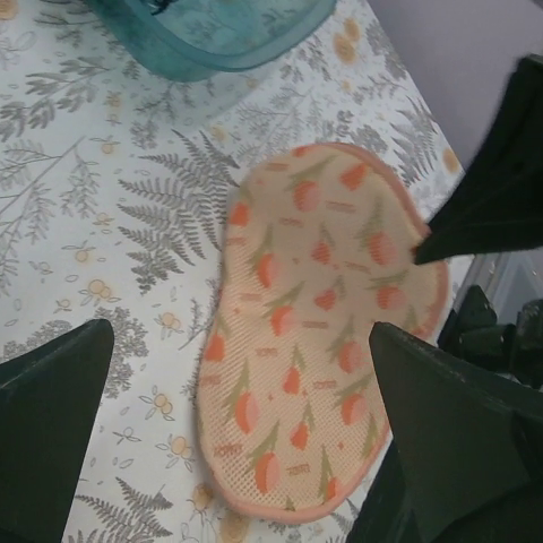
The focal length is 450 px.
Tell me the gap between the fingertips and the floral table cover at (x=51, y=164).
about 23.2 cm
